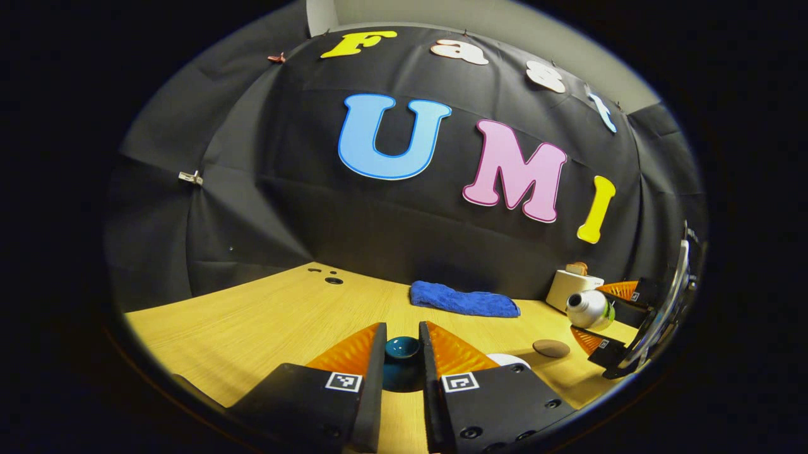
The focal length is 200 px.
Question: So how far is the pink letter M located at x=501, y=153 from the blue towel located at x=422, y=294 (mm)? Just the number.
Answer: 545

